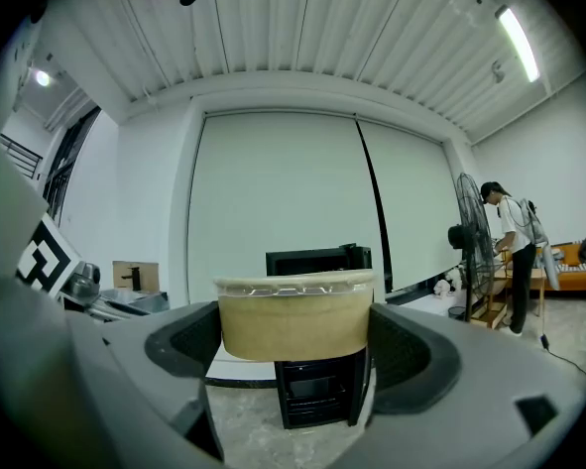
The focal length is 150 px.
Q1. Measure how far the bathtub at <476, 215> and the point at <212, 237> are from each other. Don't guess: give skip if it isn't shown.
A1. skip

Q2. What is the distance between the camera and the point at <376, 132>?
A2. Depth: 1.500 m.

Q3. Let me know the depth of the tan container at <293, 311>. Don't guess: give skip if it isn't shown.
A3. 0.067 m from the camera.

